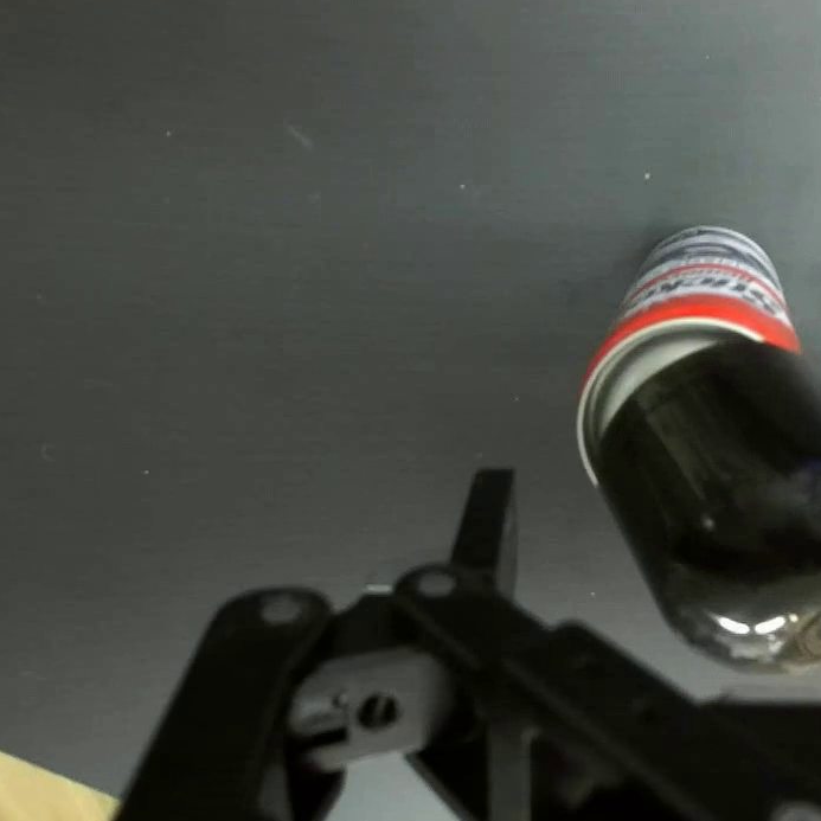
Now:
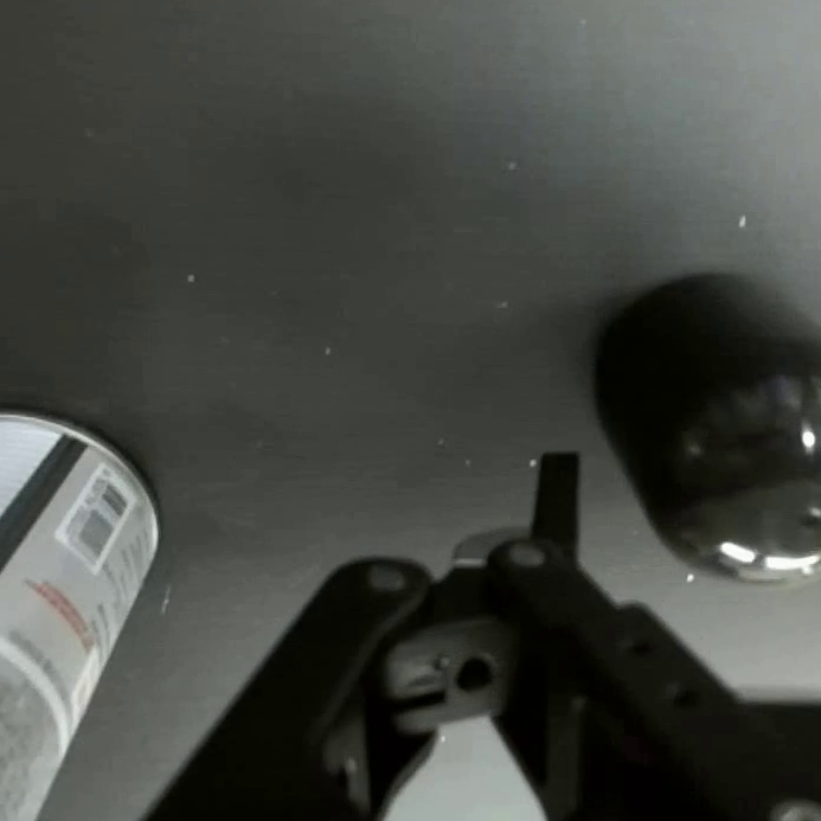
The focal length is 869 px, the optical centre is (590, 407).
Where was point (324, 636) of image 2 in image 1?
on the gripper
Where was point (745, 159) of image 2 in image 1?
out of view
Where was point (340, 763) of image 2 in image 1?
on the gripper
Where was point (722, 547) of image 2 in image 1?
moved
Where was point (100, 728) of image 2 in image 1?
hidden
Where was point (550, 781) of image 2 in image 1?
on the gripper
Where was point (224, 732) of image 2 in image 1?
on the gripper
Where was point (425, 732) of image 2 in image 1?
on the gripper
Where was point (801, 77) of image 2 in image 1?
out of view
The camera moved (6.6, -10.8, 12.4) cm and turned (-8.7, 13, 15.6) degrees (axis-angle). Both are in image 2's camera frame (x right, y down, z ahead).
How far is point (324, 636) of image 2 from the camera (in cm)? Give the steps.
Match in image 1: it moves with the camera, so can't triangulate
Depth ~ 10.2 cm
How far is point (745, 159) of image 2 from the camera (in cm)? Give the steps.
Match in image 1: out of view, so can't triangulate
Depth ~ 18.0 cm
